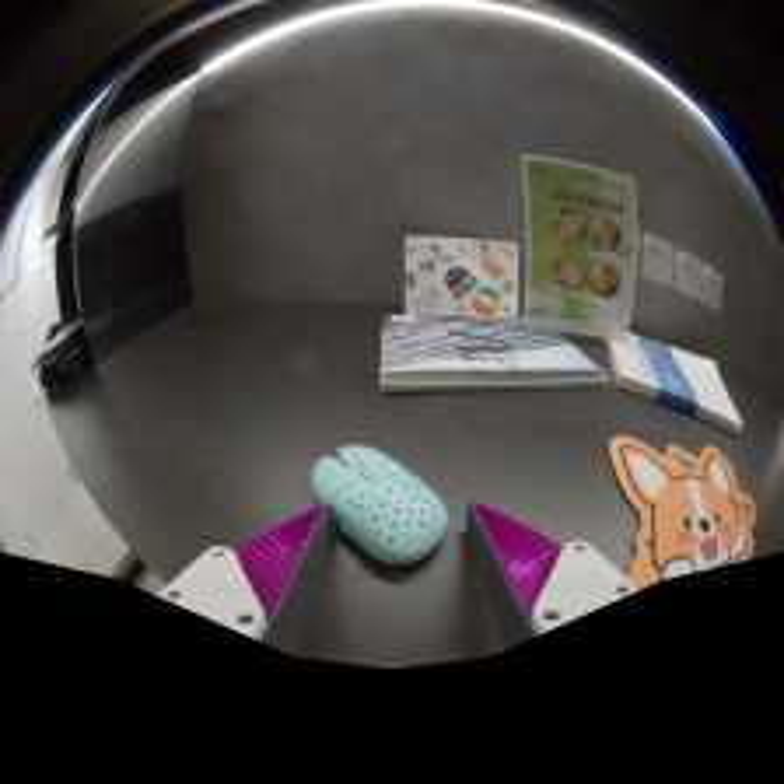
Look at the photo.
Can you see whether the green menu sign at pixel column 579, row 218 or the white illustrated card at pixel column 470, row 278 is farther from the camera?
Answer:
white illustrated card
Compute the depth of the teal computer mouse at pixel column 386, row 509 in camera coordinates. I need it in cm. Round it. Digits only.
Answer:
16
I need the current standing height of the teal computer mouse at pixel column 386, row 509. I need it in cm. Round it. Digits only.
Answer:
4
